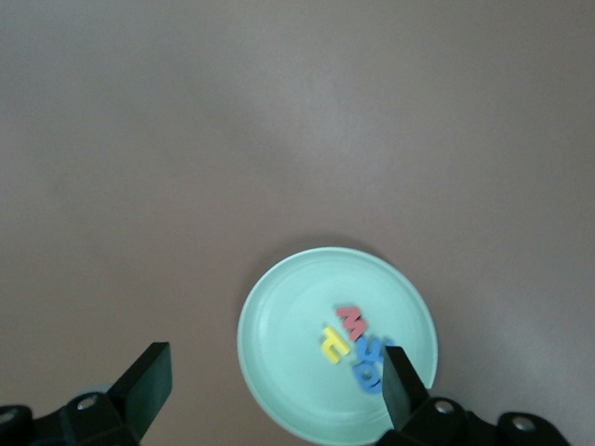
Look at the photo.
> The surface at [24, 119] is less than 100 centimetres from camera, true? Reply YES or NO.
YES
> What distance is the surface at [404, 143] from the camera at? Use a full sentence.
The distance between the lens and the surface at [404, 143] is 36.5 centimetres.
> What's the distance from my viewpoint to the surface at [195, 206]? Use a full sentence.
From where the picture was taken, the surface at [195, 206] is about 41.7 centimetres away.
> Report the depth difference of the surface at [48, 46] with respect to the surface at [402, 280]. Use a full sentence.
Relative to the camera, the surface at [48, 46] is deeper than the surface at [402, 280] by 11.7 centimetres.
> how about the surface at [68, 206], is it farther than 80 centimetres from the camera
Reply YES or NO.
NO
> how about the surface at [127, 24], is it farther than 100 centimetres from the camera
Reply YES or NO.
NO
